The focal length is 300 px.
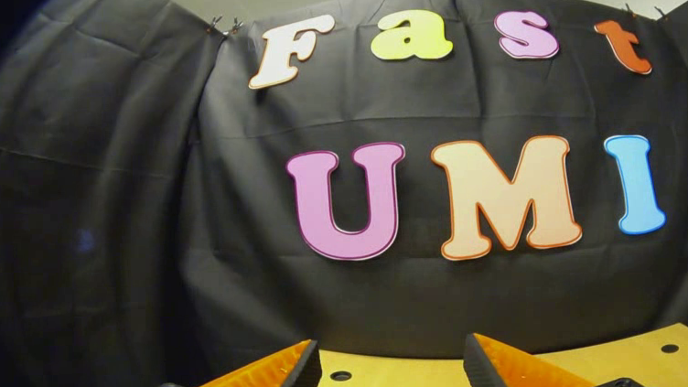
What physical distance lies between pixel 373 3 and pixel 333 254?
0.938 metres

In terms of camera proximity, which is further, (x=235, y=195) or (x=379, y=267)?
(x=235, y=195)

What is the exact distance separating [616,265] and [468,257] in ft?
1.385

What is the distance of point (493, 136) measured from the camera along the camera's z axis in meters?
0.628

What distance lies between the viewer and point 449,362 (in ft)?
1.933

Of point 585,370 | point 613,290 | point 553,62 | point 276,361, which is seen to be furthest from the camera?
point 553,62

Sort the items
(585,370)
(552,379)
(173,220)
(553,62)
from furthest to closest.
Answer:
(173,220), (553,62), (585,370), (552,379)

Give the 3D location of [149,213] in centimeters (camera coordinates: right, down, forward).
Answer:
(-55.0, 5.0, 68.9)

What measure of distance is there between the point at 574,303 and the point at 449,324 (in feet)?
1.099

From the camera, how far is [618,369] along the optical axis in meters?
0.319

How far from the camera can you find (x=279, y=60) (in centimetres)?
86.3

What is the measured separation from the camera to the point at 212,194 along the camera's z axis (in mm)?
820

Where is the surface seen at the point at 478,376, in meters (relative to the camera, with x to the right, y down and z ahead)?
(0.057, 0.094, 0.098)

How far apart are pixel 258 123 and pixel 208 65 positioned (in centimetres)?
41.2

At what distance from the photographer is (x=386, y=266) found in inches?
26.15

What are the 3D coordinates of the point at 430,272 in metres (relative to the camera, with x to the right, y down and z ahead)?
(0.197, 0.208, 0.636)

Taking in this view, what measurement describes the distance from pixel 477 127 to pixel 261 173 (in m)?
0.574

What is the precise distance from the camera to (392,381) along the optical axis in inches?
21.06

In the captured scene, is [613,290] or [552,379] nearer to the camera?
[552,379]

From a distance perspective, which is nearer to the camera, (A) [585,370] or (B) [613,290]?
(A) [585,370]

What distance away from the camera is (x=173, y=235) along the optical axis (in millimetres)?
784

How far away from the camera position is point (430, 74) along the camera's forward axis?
0.700 metres

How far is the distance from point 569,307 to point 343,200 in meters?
0.658
